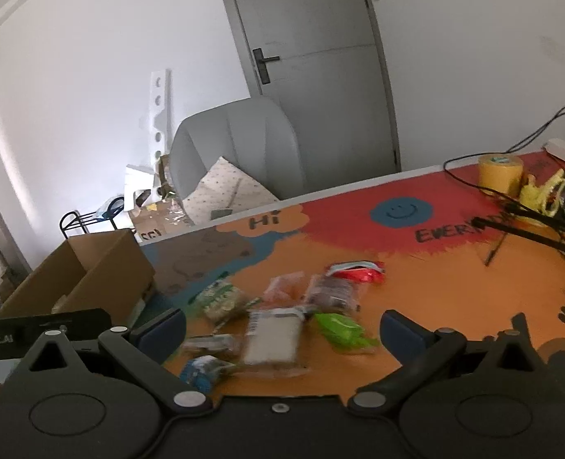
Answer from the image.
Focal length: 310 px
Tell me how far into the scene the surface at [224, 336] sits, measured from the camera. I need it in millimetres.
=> 274 millimetres
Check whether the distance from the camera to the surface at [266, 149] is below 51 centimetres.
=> No
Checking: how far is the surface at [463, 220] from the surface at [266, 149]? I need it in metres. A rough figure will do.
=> 0.79 metres
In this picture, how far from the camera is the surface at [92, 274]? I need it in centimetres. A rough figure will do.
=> 29 centimetres
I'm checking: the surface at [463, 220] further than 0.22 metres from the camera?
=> Yes
